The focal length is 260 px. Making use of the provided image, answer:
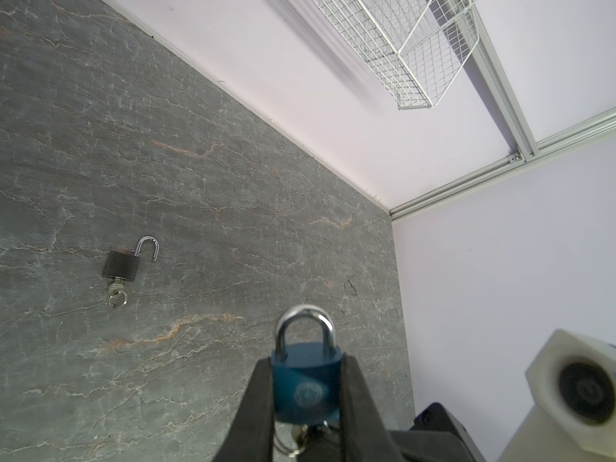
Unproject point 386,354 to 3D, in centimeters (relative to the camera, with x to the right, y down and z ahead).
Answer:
(18.7, 27.6, 63.1)

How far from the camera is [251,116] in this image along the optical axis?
1.837 ft

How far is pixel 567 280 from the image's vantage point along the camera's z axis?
57.4 centimetres

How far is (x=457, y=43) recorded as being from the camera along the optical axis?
46.2 centimetres

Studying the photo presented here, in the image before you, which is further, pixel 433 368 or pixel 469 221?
pixel 469 221

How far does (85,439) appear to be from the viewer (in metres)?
0.250

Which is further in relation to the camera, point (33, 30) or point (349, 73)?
point (349, 73)

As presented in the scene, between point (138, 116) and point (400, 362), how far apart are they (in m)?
0.731

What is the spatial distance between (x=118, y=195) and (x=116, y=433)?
0.838 feet

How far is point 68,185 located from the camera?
30.1 cm

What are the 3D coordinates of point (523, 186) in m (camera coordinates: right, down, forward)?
(0.557, -0.109, 0.688)

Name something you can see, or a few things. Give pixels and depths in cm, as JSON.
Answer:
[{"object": "tabletop", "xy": [46, 119], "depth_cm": 30.5}, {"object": "closed padlock", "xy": [307, 384], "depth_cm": 8.7}, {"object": "open padlock", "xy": [121, 266], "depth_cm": 30.3}]

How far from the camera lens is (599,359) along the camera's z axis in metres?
0.100

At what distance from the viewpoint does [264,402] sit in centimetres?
7.1

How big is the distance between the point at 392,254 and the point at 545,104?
0.476m

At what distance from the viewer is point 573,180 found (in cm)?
62.1

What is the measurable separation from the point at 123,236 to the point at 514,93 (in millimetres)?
757

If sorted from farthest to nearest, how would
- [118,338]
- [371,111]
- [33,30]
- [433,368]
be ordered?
[433,368] > [371,111] > [33,30] > [118,338]
